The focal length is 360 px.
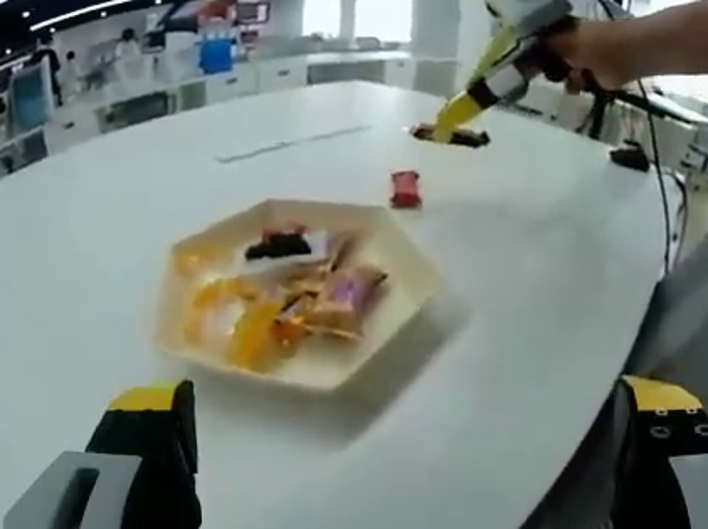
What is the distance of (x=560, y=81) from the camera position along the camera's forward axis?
260mm

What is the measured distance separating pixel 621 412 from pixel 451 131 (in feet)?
0.996

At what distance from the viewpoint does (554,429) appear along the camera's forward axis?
0.548ft

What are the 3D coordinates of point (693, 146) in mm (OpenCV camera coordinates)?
(3321, -1096, 2149)

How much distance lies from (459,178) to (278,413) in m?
0.385

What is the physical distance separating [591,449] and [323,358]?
0.173m

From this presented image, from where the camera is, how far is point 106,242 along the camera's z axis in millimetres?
348

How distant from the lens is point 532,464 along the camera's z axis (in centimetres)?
15.3

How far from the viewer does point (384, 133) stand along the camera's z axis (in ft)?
2.102

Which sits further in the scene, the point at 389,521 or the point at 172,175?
the point at 172,175

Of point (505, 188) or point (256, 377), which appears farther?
point (505, 188)

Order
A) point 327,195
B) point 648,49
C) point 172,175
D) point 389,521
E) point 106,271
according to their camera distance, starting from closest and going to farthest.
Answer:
point 389,521 < point 648,49 < point 106,271 < point 327,195 < point 172,175

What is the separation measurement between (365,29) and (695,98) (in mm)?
4928

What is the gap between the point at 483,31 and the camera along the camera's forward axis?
342.8 cm

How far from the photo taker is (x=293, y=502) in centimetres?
14.8

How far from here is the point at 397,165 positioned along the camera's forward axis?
0.502 metres

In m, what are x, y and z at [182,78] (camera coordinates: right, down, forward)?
(-1.254, -1.249, 2.037)

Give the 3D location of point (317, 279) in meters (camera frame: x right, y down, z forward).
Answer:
(-0.027, 0.011, 0.258)

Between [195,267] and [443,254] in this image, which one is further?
[443,254]

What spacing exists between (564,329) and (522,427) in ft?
0.313

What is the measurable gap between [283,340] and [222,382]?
0.050 metres

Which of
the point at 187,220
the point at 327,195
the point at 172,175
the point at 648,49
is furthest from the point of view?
the point at 172,175

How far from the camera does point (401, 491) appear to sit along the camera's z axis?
15.2 cm
